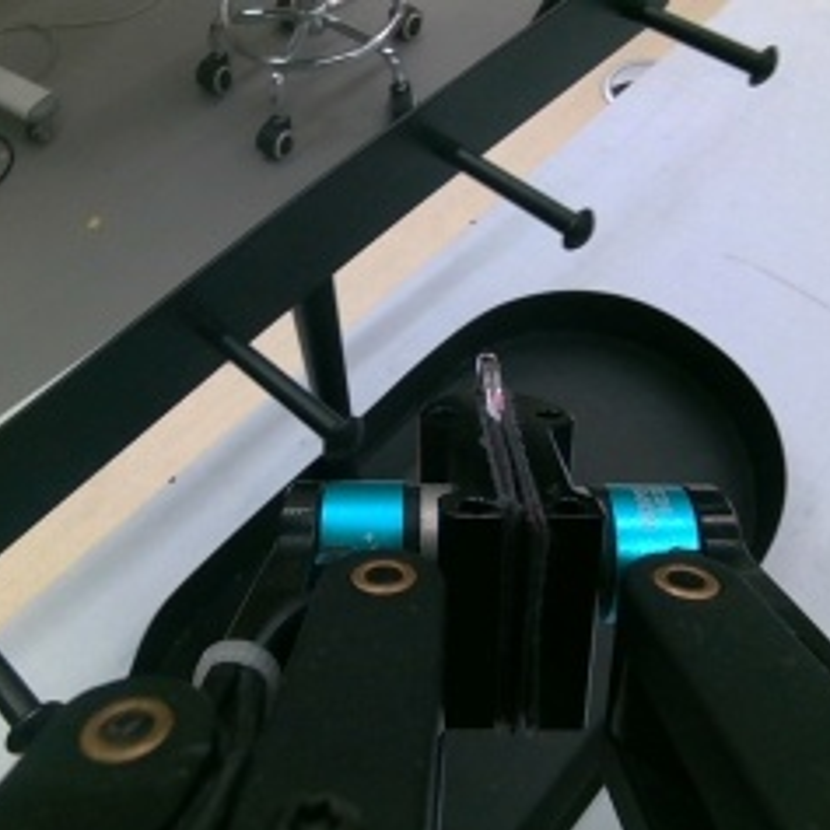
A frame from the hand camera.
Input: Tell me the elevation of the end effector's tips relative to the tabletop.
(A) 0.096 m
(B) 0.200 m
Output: B
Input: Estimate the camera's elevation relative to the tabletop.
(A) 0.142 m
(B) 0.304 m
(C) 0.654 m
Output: B
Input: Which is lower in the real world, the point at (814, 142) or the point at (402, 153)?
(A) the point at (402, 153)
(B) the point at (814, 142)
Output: B
